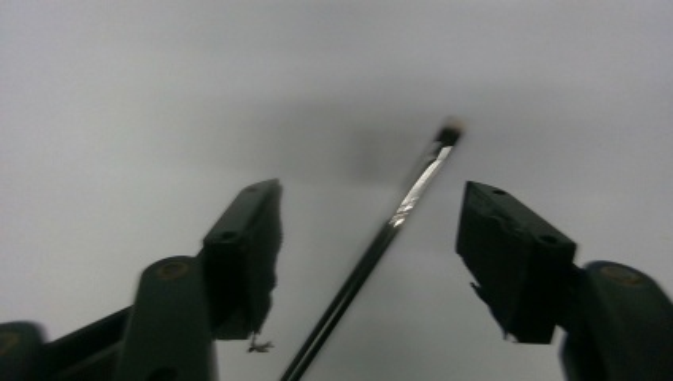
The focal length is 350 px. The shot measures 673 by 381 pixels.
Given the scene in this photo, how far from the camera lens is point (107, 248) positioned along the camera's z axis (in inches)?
6.49

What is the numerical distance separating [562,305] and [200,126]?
0.494ft

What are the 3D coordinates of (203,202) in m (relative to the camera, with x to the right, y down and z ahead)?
(-0.062, 0.006, 0.162)

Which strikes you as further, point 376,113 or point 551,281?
point 376,113

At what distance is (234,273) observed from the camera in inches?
2.85

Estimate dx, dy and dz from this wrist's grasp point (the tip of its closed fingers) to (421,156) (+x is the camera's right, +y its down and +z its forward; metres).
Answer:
(0.030, -0.022, 0.045)

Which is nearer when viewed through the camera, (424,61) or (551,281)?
(551,281)

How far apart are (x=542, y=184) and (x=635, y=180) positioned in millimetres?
42

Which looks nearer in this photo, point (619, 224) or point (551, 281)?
point (551, 281)

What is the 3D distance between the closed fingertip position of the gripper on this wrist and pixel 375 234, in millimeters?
51

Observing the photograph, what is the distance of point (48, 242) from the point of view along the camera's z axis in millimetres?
166

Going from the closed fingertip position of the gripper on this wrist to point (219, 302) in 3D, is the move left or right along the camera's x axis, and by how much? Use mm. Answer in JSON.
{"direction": "left", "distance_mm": 34}

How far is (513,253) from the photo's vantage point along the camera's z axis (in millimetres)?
74

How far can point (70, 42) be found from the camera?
6.25 inches

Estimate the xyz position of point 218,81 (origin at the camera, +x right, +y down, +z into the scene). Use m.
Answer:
(-0.054, -0.050, 0.158)

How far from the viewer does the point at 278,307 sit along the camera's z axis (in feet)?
0.540

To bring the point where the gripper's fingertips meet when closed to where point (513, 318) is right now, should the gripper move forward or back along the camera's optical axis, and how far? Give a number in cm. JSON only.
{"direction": "back", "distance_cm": 3.9}

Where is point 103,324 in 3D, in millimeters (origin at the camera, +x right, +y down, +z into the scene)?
(-43, 25, 63)

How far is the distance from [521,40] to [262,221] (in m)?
0.141

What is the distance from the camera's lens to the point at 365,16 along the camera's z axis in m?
0.154

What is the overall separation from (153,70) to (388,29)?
109 millimetres

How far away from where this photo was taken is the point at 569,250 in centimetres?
6.7

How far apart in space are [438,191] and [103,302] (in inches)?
6.67

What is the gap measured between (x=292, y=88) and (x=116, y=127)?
85 millimetres

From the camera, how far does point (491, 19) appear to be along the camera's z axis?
0.152m
